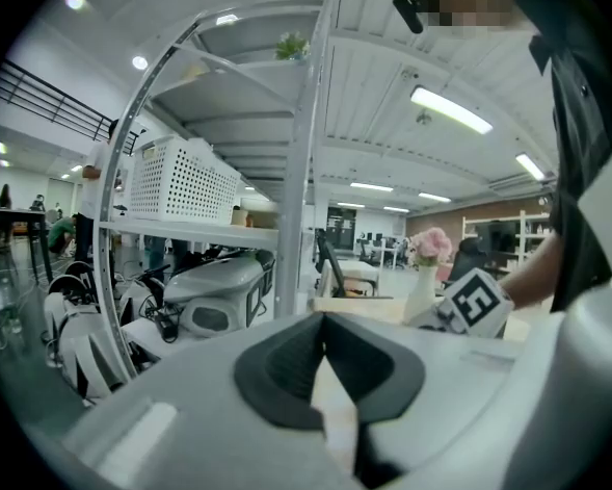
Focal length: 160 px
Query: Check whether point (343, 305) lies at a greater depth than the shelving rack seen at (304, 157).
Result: yes
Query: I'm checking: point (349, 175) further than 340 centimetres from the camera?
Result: yes
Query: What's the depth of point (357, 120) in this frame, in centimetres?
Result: ~198 centimetres
